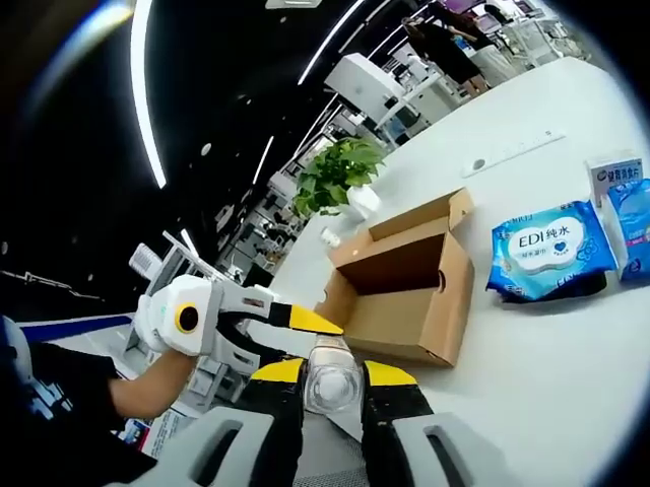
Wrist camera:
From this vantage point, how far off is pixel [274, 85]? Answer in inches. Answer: 113.3 inches
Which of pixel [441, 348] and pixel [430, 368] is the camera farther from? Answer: pixel [430, 368]
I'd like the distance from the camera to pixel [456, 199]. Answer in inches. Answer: 10.6 inches
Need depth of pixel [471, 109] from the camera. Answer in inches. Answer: 22.0 inches
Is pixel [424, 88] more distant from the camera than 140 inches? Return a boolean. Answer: false
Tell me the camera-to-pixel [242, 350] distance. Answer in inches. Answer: 7.1 inches
